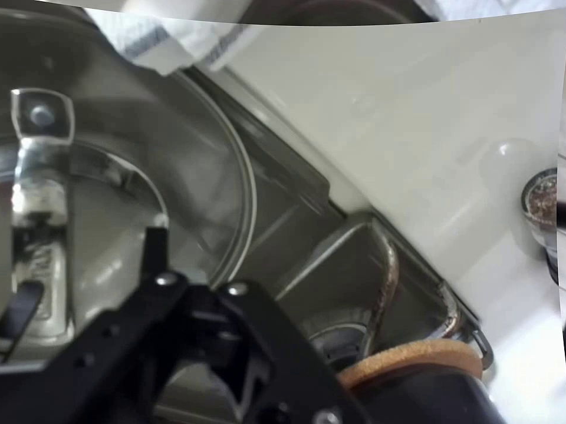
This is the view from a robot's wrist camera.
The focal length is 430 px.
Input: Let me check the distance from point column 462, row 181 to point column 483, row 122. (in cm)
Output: 3.5 centimetres
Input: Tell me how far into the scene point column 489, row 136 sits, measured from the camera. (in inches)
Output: 8.6 inches
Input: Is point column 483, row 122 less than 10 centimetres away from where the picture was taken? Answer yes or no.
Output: No
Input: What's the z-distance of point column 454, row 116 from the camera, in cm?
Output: 21.2 centimetres
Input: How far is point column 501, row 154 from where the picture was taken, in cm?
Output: 22.6 centimetres
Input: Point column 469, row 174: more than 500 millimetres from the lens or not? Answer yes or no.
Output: No
